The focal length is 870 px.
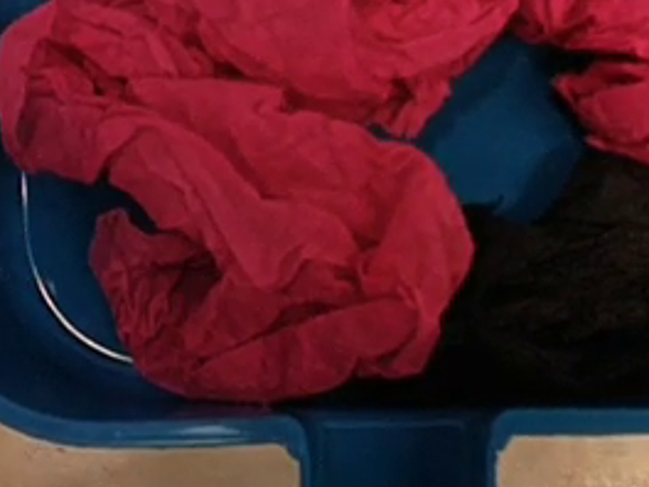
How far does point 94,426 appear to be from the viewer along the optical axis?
0.086 m

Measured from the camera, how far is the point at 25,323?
107 mm

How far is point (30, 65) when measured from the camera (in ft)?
0.307

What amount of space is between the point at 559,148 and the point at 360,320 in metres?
0.039

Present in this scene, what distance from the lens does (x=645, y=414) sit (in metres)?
0.086

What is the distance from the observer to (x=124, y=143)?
0.090 metres

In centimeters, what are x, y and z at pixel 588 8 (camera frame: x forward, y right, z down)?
(9.3, 3.0, -2.6)

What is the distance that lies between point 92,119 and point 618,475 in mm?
82

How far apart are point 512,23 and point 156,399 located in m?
0.062

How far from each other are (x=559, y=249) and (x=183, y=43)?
0.048 m

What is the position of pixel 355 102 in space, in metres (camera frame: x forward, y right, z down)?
(0.090, 0.003, -0.015)

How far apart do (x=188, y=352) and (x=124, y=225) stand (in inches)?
0.69

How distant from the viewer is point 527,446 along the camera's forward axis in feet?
0.368

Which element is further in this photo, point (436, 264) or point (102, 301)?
point (102, 301)

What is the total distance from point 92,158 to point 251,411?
0.032 meters

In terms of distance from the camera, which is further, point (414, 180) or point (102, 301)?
point (102, 301)

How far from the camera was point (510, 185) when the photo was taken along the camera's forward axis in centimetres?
10.8

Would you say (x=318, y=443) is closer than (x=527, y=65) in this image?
Yes

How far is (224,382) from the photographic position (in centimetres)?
9.4

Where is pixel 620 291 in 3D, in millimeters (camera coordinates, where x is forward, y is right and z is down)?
(97, 34, 6)

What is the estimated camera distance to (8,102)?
0.096 metres
